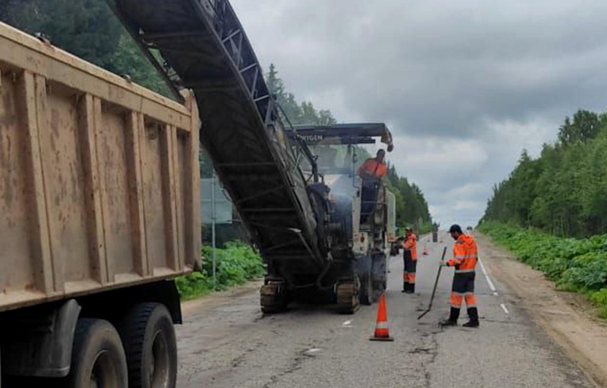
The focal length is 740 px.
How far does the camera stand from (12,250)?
4.13 meters

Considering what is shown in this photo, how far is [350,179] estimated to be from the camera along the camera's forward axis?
14.3 meters

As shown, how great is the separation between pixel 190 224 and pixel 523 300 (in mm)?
12444

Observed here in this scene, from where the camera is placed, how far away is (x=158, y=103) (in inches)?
245

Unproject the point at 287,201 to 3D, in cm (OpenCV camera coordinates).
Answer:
(-25, 12, 1210)

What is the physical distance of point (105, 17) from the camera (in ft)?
95.6

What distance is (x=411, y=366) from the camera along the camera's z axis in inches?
347

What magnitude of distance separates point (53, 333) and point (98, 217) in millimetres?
848

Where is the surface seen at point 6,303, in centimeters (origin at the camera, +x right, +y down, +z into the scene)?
(-155, 57, 397)

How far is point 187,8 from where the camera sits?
8.92 meters

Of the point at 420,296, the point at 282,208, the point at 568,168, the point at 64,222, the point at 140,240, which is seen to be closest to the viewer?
the point at 64,222

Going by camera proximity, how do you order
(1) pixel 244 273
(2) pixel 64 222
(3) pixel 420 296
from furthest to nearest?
(1) pixel 244 273
(3) pixel 420 296
(2) pixel 64 222

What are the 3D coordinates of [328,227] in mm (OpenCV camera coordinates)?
(438, 587, 13243)

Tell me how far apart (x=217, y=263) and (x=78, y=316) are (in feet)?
53.5

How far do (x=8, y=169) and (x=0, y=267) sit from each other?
53cm

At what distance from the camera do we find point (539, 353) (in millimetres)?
9957

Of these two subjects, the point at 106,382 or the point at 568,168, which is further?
the point at 568,168

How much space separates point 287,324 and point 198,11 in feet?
18.5

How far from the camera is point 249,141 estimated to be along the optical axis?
11249 mm

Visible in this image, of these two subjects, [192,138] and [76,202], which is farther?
[192,138]

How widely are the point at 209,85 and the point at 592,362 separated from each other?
6234 millimetres

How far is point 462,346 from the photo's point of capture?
10.4 metres

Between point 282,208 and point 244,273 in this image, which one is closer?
point 282,208
